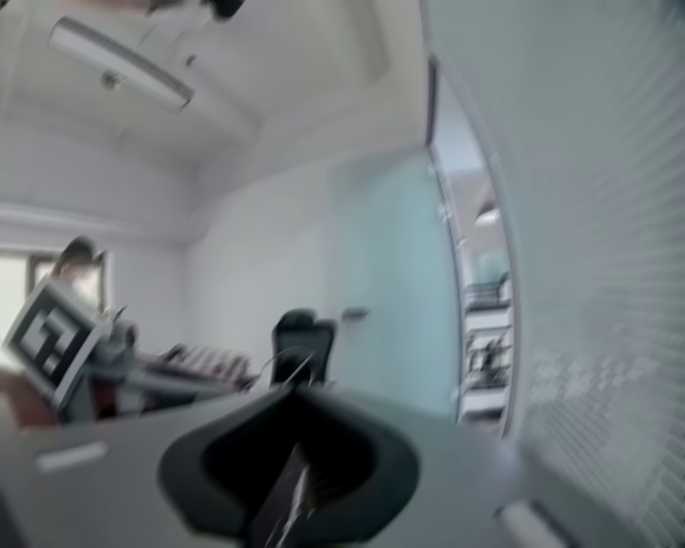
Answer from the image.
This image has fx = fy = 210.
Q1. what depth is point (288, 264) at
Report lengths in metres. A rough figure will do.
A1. 2.0 m

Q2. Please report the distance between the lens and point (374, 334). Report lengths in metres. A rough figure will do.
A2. 1.7 m

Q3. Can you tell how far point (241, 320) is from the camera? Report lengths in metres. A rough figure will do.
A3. 2.1 m

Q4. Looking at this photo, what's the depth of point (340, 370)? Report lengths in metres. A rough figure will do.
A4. 1.8 m

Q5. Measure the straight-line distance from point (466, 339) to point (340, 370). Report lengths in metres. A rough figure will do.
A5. 1.1 m

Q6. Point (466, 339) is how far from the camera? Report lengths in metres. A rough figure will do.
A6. 1.6 m

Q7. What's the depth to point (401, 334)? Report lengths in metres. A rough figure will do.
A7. 1.7 m

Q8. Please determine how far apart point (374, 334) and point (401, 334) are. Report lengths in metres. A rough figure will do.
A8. 0.2 m

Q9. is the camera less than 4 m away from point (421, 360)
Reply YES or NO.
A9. YES

